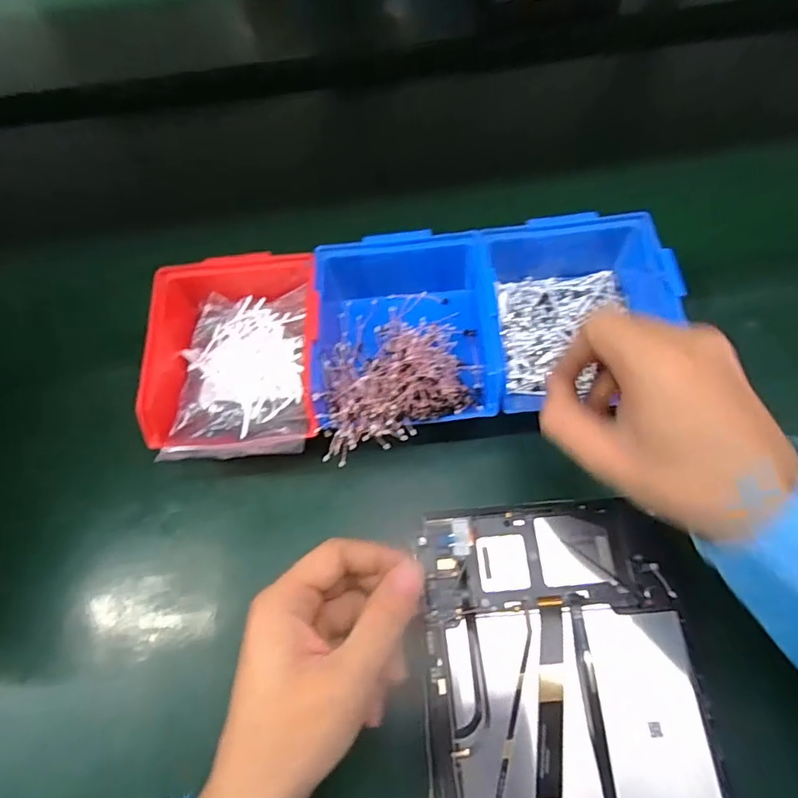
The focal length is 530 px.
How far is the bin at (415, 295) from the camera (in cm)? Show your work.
Opposite edges: (312, 353), (501, 353)
Actual size ≈ 13.9 cm
Apparent size = 501 − 312 = 189 px
Distance = focal length × actual size ÷ apparent size = 530 × 13.9 ÷ 189 = 39.0 cm
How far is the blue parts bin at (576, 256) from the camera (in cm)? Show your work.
Opposite edges: (493, 278), (683, 278)
Actual size ≈ 13.9 cm
Apparent size = 683 − 493 = 190 px
Distance = focal length × actual size ÷ apparent size = 530 × 13.9 ÷ 190 = 38.8 cm
